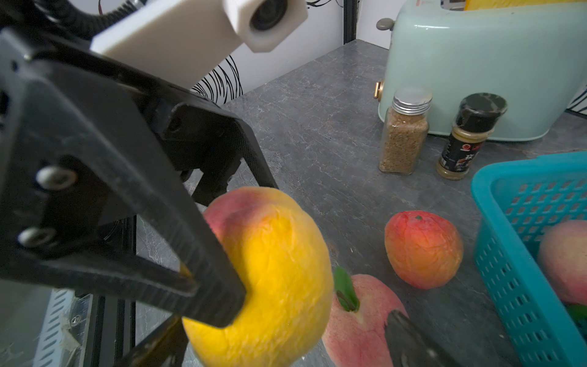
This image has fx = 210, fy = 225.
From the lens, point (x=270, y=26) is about 4 inches away.
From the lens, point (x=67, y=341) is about 11 inches away.
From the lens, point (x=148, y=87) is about 4 inches away.
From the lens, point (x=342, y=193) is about 13 inches away.
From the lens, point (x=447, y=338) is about 8 inches away.
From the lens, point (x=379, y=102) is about 15 inches away.
